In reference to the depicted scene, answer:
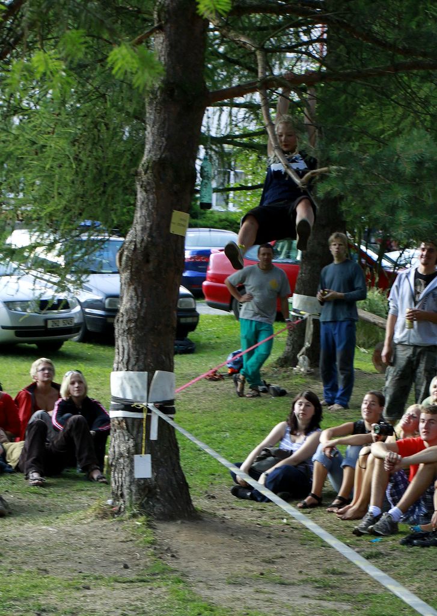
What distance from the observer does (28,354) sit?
92.8 ft

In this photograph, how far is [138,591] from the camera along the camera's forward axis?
29.7 feet

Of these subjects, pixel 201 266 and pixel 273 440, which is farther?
pixel 201 266

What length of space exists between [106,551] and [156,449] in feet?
4.63

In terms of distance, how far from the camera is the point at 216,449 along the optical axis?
16953 mm

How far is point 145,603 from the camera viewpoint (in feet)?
28.5

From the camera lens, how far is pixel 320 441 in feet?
45.0

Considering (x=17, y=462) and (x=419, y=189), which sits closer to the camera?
(x=419, y=189)

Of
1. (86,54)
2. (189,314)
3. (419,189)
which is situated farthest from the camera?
(189,314)

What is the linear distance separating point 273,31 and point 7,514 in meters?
4.77

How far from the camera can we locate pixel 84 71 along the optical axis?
1399 cm

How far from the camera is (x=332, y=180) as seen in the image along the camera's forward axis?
10.8 metres

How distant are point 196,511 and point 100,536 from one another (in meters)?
1.32

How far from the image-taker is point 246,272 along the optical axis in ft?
71.4

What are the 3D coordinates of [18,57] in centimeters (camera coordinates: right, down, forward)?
(-121, -151, 1037)

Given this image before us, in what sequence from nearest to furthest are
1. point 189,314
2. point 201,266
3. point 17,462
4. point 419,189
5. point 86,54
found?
point 419,189 < point 86,54 < point 17,462 < point 189,314 < point 201,266

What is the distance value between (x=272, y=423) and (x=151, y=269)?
7.67 m

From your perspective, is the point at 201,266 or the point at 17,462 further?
the point at 201,266

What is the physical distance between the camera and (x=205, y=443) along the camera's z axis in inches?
687

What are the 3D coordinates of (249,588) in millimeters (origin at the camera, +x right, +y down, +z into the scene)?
(173, 1548, 9500)

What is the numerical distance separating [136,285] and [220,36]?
4382 mm

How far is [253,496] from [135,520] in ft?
9.34

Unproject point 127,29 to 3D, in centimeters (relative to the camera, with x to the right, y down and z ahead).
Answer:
(-71, -216, 1334)
